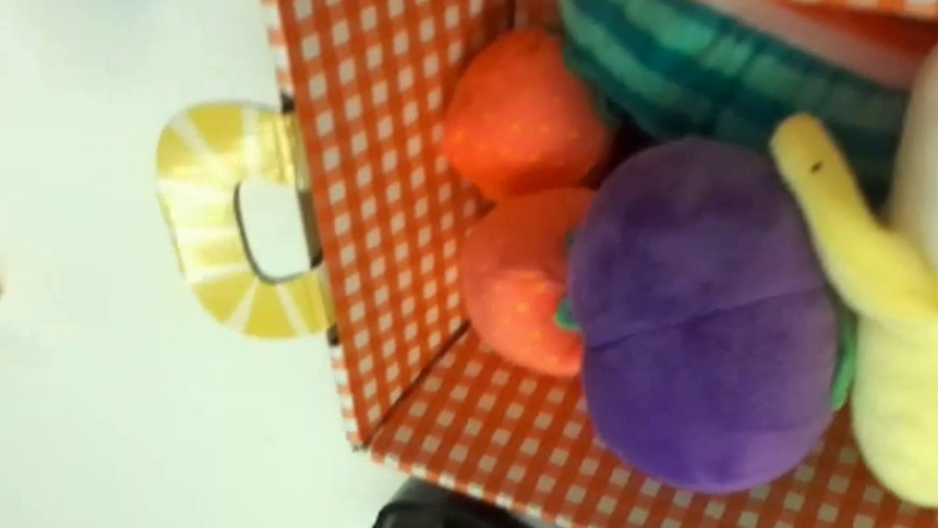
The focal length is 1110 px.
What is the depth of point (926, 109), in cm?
23.2
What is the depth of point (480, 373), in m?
0.38
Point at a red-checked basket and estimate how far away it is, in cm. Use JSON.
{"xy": [395, 148], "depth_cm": 32.8}
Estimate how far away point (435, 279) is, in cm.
37.1
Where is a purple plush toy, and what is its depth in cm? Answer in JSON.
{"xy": [711, 316], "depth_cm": 25.0}
